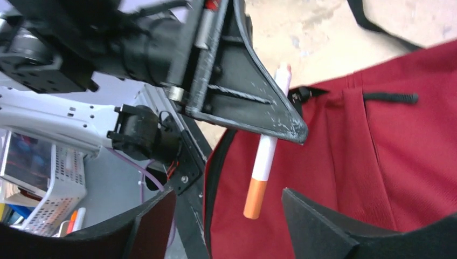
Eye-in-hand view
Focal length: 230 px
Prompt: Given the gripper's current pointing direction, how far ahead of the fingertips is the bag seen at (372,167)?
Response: Approx. 39 millimeters.

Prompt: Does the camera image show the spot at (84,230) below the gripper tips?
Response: Yep.

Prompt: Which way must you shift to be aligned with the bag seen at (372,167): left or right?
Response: I'm going with right.

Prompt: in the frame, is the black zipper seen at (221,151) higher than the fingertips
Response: Yep.

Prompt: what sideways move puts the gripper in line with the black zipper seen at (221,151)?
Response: 12 millimeters left or so.

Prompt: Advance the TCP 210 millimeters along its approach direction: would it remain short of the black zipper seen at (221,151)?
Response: Nope

